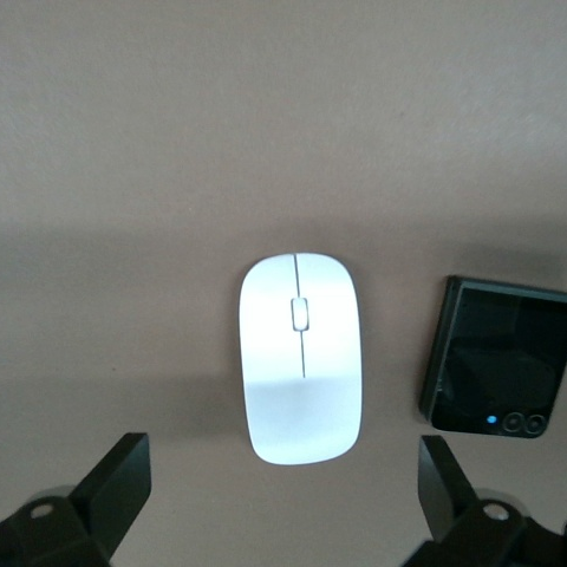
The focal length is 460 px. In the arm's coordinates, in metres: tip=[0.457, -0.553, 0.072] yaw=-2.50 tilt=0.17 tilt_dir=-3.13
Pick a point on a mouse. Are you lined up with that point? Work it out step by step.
Mouse: pixel (300, 360)
Going straight down, the gripper lands at: (276, 403)
Gap right in the picture ~ 0.012 m
Gap up in the picture ~ 0.021 m
Picture right, in the arm's axes = (cos(yaw), sin(yaw)) = (cos(-2.50), sin(-2.50)) = (-0.801, -0.598)
Picture up, in the arm's axes = (-sin(yaw), cos(yaw)) = (0.598, -0.801)
Move = gap right * picture right + gap up * picture up = 0.012 * (-0.801, -0.598) + 0.021 * (0.598, -0.801) = (0.003, -0.024) m
New position = tip + move = (0.457, -0.553) + (0.003, -0.024) = (0.460, -0.577) m
Length of the move = sqrt(0.003**2 + (-0.024)**2) = 0.024 m
Lined up (within 0.02 m)? 0.024 >= 0.02, so no
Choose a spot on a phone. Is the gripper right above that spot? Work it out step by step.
Phone: pixel (504, 358)
Going straight down, the gripper lands at: (276, 403)
Gap right in the picture ~ 0.117 m
Gap up in the picture ~ 0.011 m
Picture right, in the arm's axes = (cos(yaw), sin(yaw)) = (cos(-2.50), sin(-2.50)) = (-0.801, -0.598)
Picture up, in the arm's axes = (-sin(yaw), cos(yaw)) = (0.598, -0.801)
Move = gap right * picture right + gap up * picture up = 0.117 * (-0.801, -0.598) + 0.011 * (0.598, -0.801) = (-0.087, -0.079) m
New position = tip + move = (0.457, -0.553) + (-0.087, -0.079) = (0.370, -0.632) m
Length of the move = sqrt((-0.087)**2 + (-0.079)**2) = 0.118 m
Lined up (within 0.02 m)? 0.118 >= 0.02, so no
